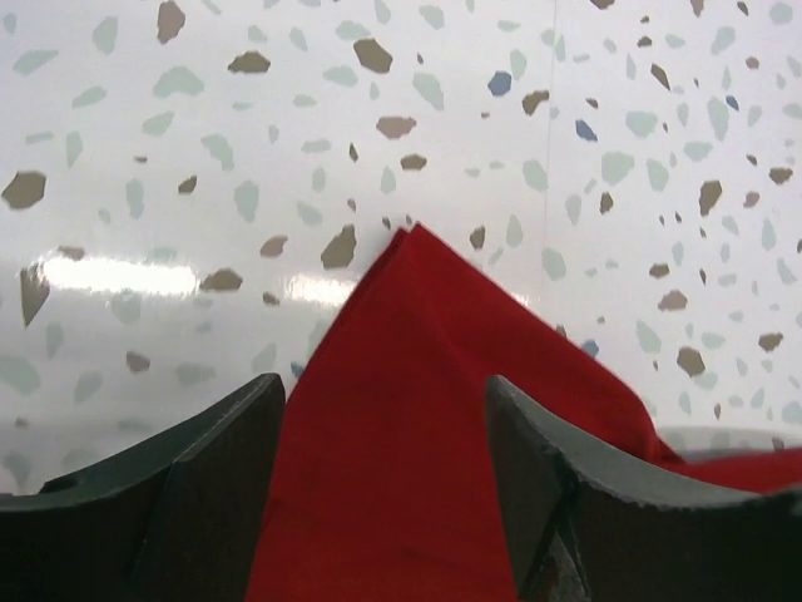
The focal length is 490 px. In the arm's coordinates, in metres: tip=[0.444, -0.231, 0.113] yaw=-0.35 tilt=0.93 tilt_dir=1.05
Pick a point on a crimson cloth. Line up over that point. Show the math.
Crimson cloth: pixel (382, 511)
Spot straight below the gripper: (348, 367)
Error right in the picture ≈ 0.017 m
Error up in the picture ≈ -0.070 m
Picture right, in the arm's axes = (cos(yaw), sin(yaw)) = (cos(-0.35), sin(-0.35)) = (0.939, -0.343)
Picture up, in the arm's axes = (-sin(yaw), cos(yaw)) = (0.343, 0.939)
Move = error right × picture right + error up × picture up = 0.017 × (0.939, -0.343) + (-0.070) × (0.343, 0.939) = (-0.008, -0.072) m
Target = tip + move = (0.444, -0.231) + (-0.008, -0.072) = (0.436, -0.303) m
Length of the move = √((-0.008)² + (-0.072)²) = 0.072 m
Lined up already (within 0.02 m)? 0.072 ≥ 0.02, so no
